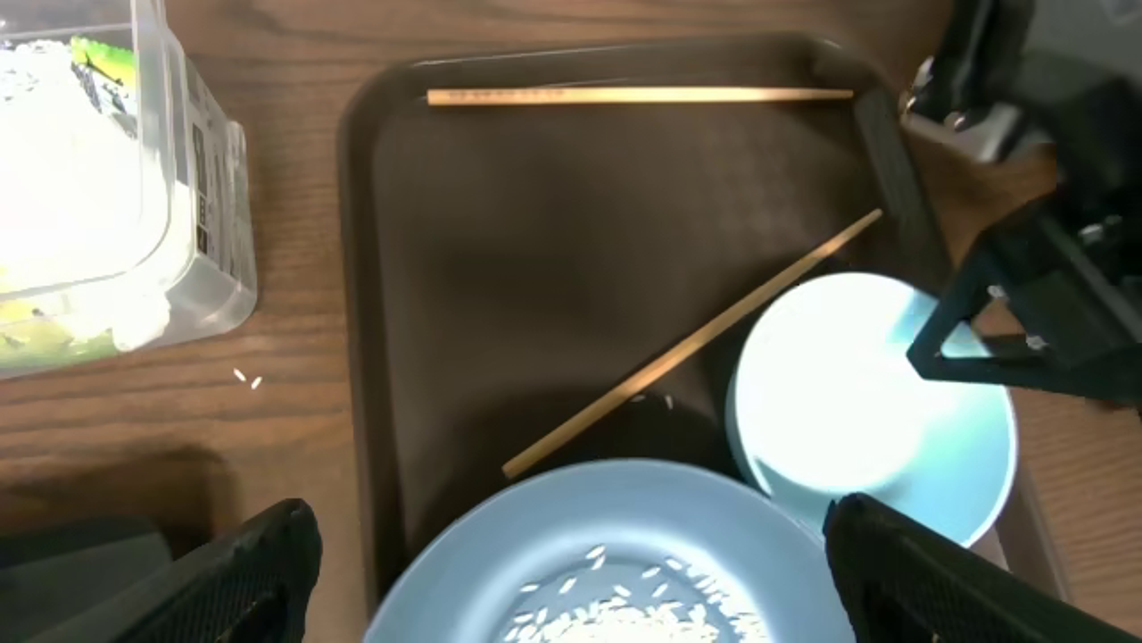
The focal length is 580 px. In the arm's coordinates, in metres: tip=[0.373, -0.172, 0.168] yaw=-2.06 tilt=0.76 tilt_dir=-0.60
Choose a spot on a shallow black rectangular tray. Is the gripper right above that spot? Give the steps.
Shallow black rectangular tray: pixel (561, 229)
Going straight down, the gripper lands at: (531, 512)
Error right in the image ≈ 0.012 m
Error up in the image ≈ 0.137 m
Image right, in the arm's axes = (cos(yaw), sin(yaw)) = (cos(-2.06), sin(-2.06)) = (-0.470, -0.883)
Image up, in the arm's axes = (-sin(yaw), cos(yaw)) = (0.883, -0.470)
Move = error right × image right + error up × image up = 0.012 × (-0.470, -0.883) + 0.137 × (0.883, -0.470) = (0.115, -0.075) m
Goal = tip + move = (0.373, -0.172) + (0.115, -0.075) = (0.488, -0.247) m
Distance to move = √(0.115² + (-0.075)²) = 0.137 m
Lined up (within 0.02 m)? 0.137 ≥ 0.02, so no
